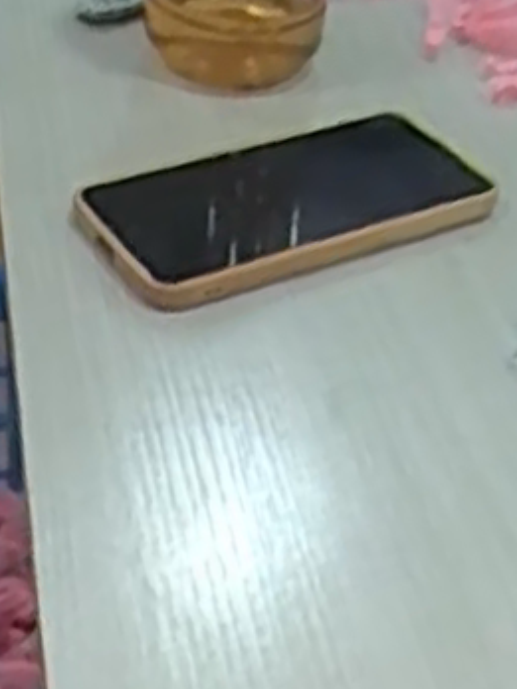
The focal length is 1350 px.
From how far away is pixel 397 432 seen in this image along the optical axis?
0.43m

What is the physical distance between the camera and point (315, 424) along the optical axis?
43.2cm

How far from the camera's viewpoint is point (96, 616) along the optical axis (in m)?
0.37

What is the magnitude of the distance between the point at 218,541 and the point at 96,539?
35 mm

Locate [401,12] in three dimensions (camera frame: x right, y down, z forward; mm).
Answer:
(72, -166, 674)

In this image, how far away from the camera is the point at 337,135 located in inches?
22.07

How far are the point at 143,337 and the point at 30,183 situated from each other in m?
0.09

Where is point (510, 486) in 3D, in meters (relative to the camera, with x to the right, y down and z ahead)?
(0.077, 0.043, 0.422)

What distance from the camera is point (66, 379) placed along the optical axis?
43.9 centimetres

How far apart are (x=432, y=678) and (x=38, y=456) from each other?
0.13m

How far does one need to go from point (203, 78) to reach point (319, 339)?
0.664 ft

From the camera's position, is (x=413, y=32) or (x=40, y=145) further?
(x=413, y=32)

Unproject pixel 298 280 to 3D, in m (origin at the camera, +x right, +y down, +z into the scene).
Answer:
(0.014, -0.024, 0.495)

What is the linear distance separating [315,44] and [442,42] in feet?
0.23

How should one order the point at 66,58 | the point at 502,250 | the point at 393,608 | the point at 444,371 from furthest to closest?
the point at 66,58 → the point at 502,250 → the point at 444,371 → the point at 393,608

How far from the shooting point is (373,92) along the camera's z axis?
600 mm

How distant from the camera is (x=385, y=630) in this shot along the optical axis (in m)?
0.38

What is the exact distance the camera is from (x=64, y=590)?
0.38m

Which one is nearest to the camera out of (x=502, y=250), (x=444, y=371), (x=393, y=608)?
(x=393, y=608)

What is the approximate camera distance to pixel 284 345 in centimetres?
46.2

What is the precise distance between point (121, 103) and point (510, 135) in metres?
0.17

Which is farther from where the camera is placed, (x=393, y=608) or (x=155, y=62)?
(x=155, y=62)

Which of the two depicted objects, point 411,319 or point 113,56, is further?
point 113,56
